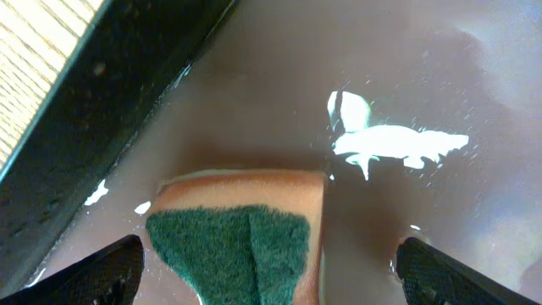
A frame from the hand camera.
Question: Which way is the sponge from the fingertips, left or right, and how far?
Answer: Left: 0.9 cm.

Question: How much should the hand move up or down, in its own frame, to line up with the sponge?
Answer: Up: 2.3 cm.

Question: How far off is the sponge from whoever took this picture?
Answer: About 7.4 cm.

